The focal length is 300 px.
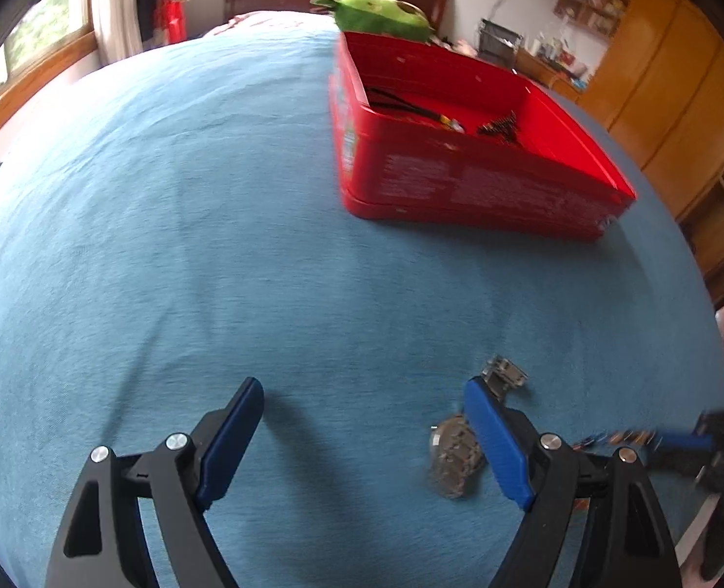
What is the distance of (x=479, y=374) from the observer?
0.143 m

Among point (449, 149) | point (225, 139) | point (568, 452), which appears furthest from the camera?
point (225, 139)

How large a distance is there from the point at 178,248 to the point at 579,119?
83.2 cm

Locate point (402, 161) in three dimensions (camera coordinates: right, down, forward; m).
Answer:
(0.021, -0.070, 0.146)

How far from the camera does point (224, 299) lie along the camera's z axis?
13.8 centimetres

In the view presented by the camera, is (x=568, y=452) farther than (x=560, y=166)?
No

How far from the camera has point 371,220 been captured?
0.591 ft

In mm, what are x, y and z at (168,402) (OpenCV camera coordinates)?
(-88, 48, 109)

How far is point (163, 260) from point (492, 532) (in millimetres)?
228

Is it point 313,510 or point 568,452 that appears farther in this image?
point 313,510

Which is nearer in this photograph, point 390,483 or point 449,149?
point 390,483

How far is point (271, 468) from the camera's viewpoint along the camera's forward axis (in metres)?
0.106

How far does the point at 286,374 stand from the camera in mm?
127

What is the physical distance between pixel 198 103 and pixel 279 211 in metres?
0.202

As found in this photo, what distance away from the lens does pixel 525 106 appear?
0.982 feet

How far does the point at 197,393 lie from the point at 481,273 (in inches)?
6.69

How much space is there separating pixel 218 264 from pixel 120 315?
0.209 feet

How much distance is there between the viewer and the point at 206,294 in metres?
0.138

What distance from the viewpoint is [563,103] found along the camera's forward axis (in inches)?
20.92

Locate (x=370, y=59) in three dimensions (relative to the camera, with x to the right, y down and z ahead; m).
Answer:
(0.009, -0.265, 0.261)

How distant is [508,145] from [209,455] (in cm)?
18.9

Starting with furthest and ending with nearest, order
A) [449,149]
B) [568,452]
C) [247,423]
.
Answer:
[449,149], [247,423], [568,452]

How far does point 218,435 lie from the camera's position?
71 mm
